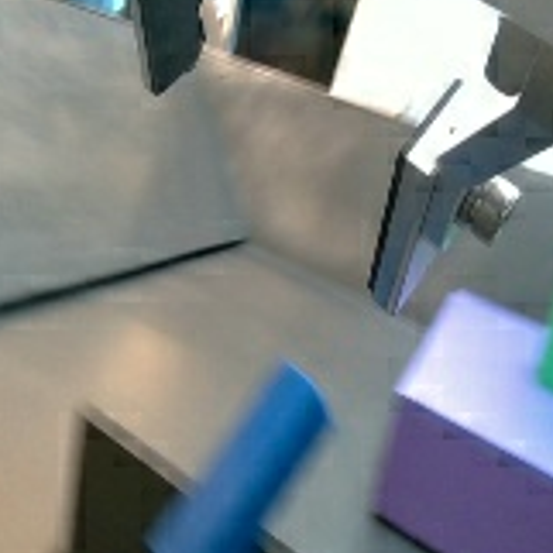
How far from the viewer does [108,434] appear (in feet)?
0.567

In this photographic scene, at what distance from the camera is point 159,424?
0.925 feet

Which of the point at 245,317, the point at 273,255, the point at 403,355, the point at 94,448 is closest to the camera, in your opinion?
the point at 94,448

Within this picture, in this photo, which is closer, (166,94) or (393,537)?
(393,537)

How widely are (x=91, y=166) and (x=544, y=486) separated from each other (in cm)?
35.5

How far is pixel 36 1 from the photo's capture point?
1.456ft

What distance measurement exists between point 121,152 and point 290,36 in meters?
2.025

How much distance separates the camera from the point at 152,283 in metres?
0.437

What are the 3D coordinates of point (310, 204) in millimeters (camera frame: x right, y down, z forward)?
(37, -59, 588)

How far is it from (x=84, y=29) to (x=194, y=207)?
16.3cm

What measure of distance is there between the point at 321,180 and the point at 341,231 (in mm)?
49

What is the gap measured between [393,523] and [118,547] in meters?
0.147

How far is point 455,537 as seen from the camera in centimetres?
25.6

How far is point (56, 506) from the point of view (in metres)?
0.212

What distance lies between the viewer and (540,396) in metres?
0.313

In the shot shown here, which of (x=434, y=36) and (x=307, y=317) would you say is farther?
(x=434, y=36)

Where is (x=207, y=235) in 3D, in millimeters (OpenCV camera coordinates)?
(-70, -31, 542)

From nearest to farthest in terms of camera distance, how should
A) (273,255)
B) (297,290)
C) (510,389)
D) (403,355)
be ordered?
(510,389) < (403,355) < (297,290) < (273,255)

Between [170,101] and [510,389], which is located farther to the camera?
[170,101]

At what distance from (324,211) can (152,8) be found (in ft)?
1.459

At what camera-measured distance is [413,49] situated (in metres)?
0.657

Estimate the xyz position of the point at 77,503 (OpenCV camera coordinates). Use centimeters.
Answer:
(-6.9, 5.9, 18.1)

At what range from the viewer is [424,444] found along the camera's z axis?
258 millimetres
